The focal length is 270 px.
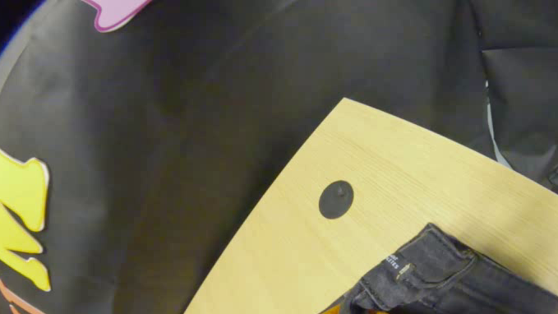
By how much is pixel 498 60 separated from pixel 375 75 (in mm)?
364

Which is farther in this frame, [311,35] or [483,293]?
[311,35]

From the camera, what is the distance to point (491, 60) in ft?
1.50

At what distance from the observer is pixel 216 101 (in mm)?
373

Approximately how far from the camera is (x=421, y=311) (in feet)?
0.37

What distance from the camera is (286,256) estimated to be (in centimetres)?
35.1

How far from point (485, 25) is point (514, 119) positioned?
1.194ft

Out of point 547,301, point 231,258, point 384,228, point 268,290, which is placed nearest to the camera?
point 547,301

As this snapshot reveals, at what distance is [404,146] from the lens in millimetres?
304

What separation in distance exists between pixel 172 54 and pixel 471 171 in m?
0.40

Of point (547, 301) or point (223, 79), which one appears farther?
point (223, 79)

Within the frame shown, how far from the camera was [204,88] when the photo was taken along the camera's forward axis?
1.173 ft

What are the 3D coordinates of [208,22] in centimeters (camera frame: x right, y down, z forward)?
(-11.2, -21.3, 31.6)

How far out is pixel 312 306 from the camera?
10.87 inches

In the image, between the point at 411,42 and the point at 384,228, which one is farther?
the point at 411,42

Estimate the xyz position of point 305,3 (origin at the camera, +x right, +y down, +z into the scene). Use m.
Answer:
(0.019, -0.273, 0.347)

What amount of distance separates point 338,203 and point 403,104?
0.29 metres

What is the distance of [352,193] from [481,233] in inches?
6.68

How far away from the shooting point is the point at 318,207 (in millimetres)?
352

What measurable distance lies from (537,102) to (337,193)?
65.4 cm

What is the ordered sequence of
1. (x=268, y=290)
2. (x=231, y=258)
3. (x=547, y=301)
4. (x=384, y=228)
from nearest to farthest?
1. (x=547, y=301)
2. (x=384, y=228)
3. (x=268, y=290)
4. (x=231, y=258)

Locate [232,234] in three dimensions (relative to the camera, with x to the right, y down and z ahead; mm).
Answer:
(-93, 161, 477)

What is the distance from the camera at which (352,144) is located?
1.213ft
